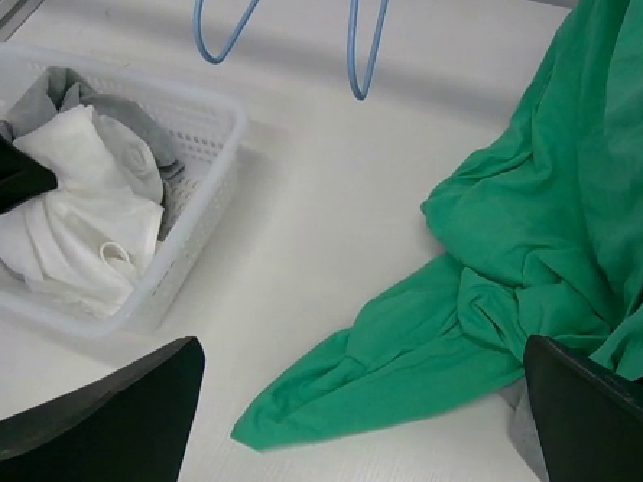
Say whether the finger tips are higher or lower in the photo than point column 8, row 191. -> lower
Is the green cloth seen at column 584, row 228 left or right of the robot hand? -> right
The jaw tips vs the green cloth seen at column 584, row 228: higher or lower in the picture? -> lower
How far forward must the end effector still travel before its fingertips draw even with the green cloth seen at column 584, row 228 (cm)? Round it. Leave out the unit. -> 26
